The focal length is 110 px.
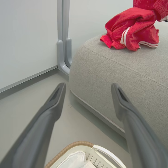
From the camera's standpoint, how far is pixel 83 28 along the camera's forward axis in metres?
0.737

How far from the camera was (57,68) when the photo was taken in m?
0.791

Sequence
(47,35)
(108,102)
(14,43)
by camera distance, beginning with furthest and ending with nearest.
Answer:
(47,35) → (14,43) → (108,102)

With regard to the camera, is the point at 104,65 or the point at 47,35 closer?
the point at 104,65

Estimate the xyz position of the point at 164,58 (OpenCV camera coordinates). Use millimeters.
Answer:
(252, -81, 351)

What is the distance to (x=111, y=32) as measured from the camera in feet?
1.338

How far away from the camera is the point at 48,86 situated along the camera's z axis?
64.5 cm

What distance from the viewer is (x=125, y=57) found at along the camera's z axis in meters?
0.356

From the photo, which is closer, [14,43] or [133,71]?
[133,71]

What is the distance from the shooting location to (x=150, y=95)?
0.991 feet

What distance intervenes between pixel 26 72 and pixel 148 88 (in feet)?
1.895

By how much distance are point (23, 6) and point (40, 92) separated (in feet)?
1.235

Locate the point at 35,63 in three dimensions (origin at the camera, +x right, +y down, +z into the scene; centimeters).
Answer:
(-25.9, -11.1, 62.4)

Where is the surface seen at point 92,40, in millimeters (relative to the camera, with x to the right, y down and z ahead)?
(33, -159, 430)

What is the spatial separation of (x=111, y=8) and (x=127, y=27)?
609 mm

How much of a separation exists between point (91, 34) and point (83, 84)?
0.514 meters

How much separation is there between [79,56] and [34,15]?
0.280 m

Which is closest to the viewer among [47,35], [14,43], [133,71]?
[133,71]

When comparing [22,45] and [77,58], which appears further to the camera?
[22,45]

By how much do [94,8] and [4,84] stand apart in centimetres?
66.4

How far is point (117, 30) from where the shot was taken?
1.238ft

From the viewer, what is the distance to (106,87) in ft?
1.233

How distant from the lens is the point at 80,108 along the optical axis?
562mm
